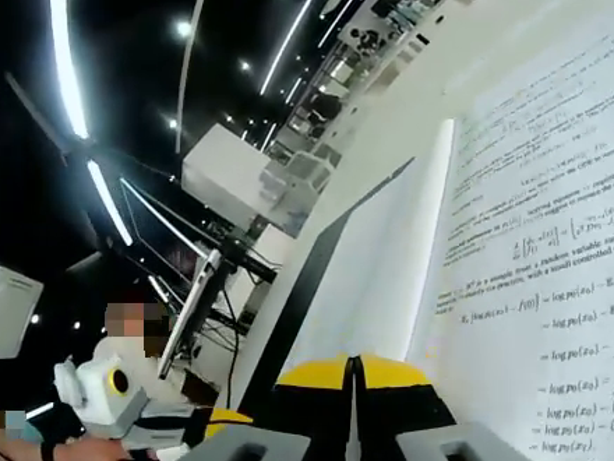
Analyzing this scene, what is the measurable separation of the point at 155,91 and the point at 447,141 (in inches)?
150.79

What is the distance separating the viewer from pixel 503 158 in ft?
0.43

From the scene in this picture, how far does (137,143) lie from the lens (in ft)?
11.22

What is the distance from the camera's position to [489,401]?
6.8cm

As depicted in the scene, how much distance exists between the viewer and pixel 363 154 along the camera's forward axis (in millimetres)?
566

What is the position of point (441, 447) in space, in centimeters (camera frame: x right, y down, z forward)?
(2.9, 5.1, 5.0)

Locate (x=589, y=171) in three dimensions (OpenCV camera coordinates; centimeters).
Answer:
(10.6, -2.3, 7.1)

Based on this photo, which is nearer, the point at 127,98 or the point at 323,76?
the point at 127,98

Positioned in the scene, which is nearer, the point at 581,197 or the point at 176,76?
the point at 581,197

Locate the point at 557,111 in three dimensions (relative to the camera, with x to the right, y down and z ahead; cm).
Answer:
(12.6, -6.3, 10.1)

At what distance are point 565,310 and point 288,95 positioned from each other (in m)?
5.49

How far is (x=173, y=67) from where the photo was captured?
2942mm

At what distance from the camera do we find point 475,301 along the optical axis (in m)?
0.10

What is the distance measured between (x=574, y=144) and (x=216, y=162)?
4.80 m

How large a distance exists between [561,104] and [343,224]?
303 mm

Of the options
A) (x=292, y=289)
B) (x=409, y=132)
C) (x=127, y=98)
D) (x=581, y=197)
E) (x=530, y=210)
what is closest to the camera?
(x=581, y=197)

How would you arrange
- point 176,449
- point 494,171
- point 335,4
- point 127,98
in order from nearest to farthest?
point 494,171 → point 176,449 → point 127,98 → point 335,4

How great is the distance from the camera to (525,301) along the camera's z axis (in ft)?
0.26

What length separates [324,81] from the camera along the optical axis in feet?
15.29

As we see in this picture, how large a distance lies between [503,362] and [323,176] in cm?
330.6

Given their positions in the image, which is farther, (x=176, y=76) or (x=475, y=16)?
(x=176, y=76)

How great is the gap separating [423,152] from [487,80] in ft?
0.34

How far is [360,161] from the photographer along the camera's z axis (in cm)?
55.5
